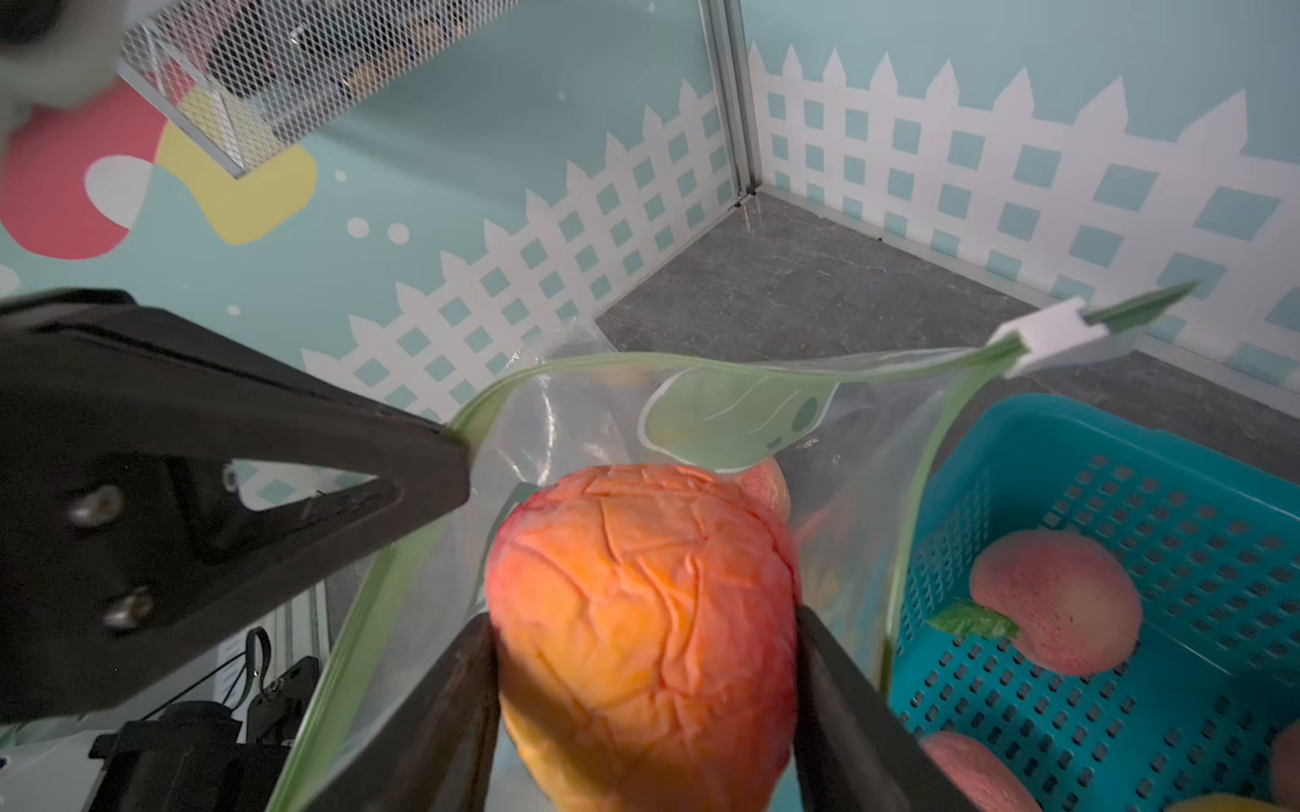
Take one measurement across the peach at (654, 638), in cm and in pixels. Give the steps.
True span ≈ 5.3 cm
Edge pixels: (497, 638), (795, 638)
Apparent span = 795 - 497 = 298 px
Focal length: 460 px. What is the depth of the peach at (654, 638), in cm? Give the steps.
Distance = focal length × true span / apparent span = 460 × 5.3 / 298 = 8.2 cm
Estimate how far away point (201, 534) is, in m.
0.098
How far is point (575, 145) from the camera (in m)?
0.542
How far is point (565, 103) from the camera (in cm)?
51.3
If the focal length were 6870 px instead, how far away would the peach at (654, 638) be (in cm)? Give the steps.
Distance = focal length × true span / apparent span = 6870 × 5.3 / 298 = 122.2 cm
